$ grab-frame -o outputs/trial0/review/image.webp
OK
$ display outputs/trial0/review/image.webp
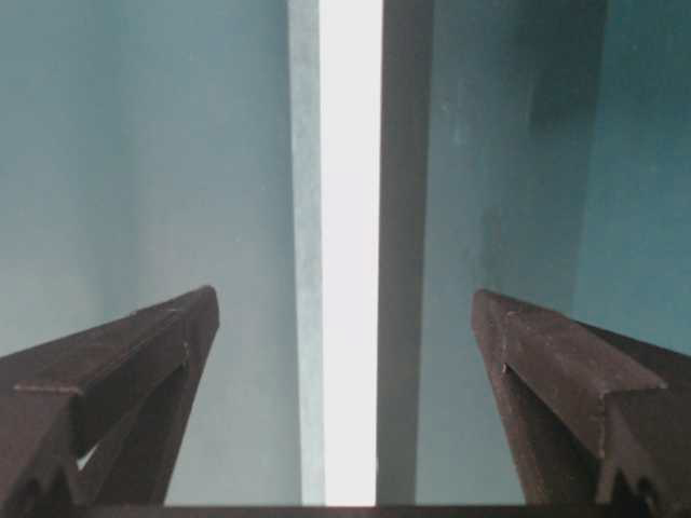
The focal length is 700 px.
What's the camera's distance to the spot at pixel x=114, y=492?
~11.1 centimeters.

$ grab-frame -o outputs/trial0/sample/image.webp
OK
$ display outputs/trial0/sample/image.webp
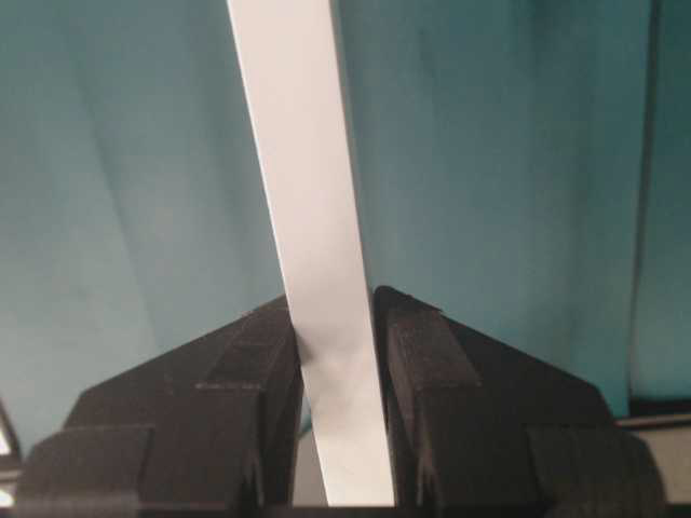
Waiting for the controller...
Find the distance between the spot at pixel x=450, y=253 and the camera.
~45.9 centimeters.

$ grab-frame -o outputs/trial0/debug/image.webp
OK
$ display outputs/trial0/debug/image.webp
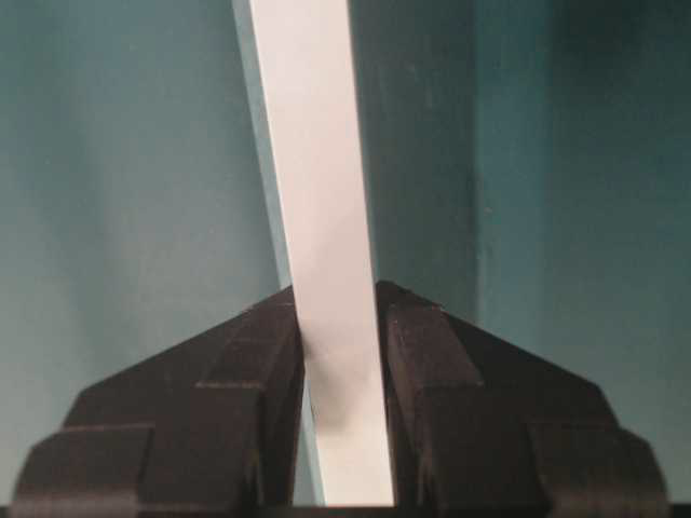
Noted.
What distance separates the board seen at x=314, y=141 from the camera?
~11.6 centimeters.

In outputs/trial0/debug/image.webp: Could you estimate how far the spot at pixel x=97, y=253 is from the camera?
~22.3 centimeters.

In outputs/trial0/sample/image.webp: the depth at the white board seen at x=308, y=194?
~12.0 centimeters.

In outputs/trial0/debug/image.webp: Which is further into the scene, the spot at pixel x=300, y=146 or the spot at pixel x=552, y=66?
The spot at pixel x=552, y=66.

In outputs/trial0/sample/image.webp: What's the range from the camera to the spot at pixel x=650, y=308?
~46.7 centimeters.

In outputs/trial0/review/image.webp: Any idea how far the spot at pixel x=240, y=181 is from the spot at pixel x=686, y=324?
~15.3 centimeters.

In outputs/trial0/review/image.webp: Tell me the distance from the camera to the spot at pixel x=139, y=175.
~22.6 centimeters.

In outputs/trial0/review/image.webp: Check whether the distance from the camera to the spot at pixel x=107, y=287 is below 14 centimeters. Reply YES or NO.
NO.

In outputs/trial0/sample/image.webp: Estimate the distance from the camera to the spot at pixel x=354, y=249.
~12.3 centimeters.

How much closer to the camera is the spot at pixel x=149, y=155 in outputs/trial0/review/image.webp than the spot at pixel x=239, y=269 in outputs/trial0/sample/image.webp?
25.1 centimeters.

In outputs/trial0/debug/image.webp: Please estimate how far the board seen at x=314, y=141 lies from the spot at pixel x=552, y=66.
~10.7 centimeters.

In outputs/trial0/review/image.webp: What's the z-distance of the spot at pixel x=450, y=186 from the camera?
~22.1 centimeters.

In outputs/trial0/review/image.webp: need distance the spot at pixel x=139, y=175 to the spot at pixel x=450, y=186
~9.9 centimeters.

